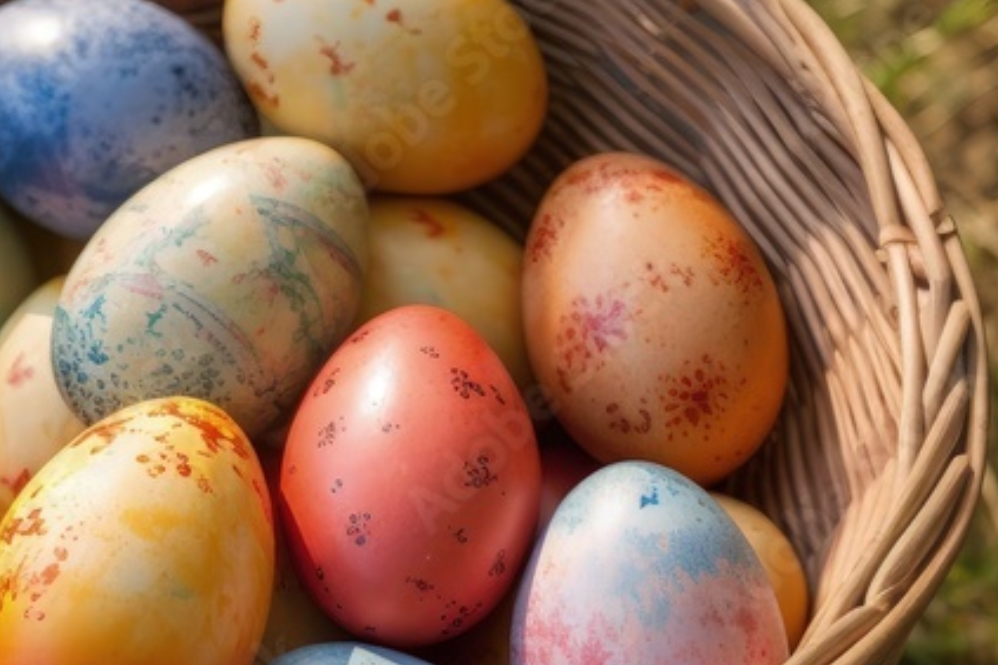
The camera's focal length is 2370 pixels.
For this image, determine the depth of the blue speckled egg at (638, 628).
About 34.7 centimetres.
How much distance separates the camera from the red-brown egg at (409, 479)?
About 35.5 centimetres.
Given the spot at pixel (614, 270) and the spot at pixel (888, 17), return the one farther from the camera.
The spot at pixel (888, 17).
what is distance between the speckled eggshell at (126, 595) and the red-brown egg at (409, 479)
About 4.8 centimetres.
